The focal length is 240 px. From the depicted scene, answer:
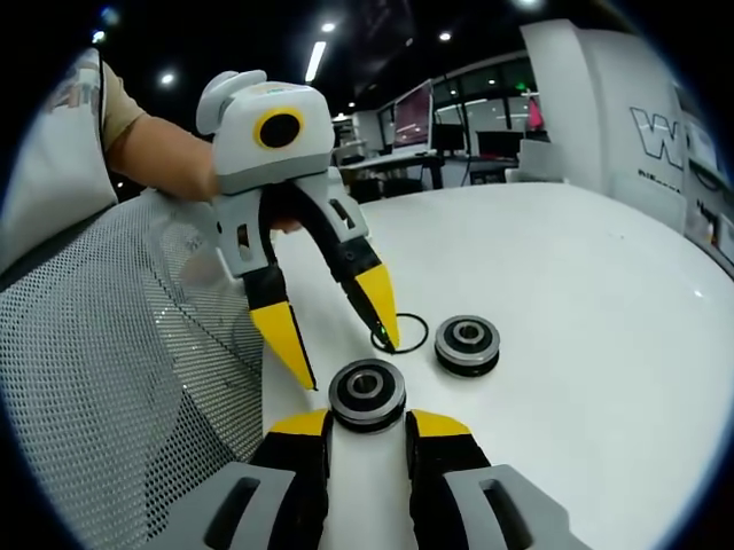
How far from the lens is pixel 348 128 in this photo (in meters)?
3.494

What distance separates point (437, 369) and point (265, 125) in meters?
0.178

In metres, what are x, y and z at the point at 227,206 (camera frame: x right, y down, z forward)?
(-0.088, -0.051, 0.124)

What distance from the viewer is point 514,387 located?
0.120 meters

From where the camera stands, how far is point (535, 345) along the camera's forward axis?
142 millimetres

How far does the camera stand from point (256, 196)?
0.130 meters

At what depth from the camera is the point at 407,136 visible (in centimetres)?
69.4

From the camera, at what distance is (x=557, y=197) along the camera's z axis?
0.493 m

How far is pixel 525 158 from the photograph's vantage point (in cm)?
144.0

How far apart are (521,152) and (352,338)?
6.838 feet

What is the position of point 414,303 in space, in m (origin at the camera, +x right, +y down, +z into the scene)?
(0.038, 0.012, 0.209)

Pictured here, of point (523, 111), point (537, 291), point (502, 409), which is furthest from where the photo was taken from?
point (523, 111)

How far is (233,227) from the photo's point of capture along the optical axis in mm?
122

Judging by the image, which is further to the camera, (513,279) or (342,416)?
(513,279)

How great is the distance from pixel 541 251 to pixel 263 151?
12.41 inches

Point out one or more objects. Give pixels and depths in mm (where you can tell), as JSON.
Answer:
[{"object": "metal wheel", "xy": [368, 393], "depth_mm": 119}, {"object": "mesh chair seat", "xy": [125, 378]}, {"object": "loose black ring", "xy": [404, 332]}]

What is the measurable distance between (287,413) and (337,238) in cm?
11.2

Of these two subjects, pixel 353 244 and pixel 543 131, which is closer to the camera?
pixel 353 244
